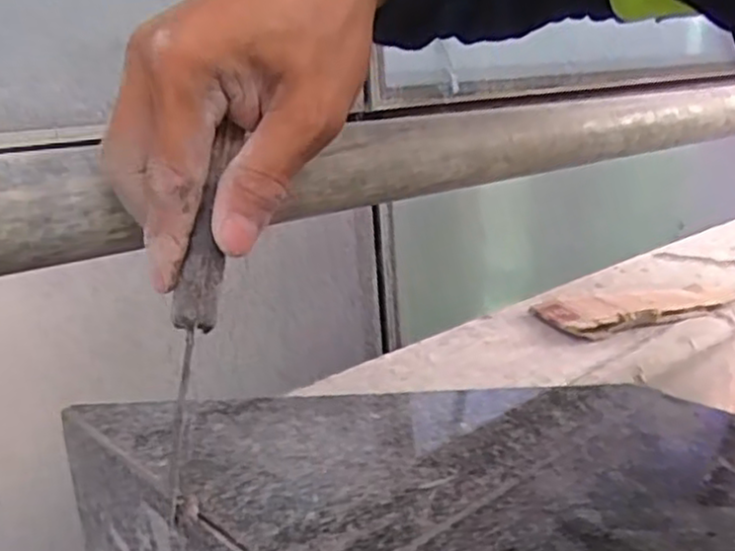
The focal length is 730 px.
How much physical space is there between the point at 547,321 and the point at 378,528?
0.307 meters

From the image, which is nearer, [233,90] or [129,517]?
[233,90]

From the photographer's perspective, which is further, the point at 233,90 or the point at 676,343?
the point at 676,343

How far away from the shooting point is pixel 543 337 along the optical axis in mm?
505

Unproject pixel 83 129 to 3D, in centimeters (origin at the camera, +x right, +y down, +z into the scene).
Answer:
(-23.1, -11.8, 59.1)

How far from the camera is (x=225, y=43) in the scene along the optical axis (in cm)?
24.7

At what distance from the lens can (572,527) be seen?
24.8 centimetres

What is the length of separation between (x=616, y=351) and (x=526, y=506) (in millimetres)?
231

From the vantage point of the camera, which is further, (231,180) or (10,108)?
(10,108)

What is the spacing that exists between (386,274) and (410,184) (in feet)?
1.347

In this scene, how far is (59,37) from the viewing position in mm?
563

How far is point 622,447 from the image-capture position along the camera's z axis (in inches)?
11.73

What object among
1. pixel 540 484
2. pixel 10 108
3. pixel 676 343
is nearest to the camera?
pixel 540 484

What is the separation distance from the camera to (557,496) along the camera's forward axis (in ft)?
0.877

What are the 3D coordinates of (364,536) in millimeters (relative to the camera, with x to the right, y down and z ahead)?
(-1, 91, 253)

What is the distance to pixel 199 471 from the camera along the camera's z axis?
0.311 meters

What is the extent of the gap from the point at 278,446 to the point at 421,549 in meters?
0.103

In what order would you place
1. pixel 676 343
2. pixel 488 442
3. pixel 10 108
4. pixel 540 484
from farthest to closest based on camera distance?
pixel 10 108, pixel 676 343, pixel 488 442, pixel 540 484

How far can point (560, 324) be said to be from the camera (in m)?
0.519

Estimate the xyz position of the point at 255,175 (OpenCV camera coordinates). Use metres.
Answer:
(-0.041, -0.036, 0.264)

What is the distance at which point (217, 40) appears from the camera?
0.247m

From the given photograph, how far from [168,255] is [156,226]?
1.1cm

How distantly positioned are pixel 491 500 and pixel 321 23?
0.185 m
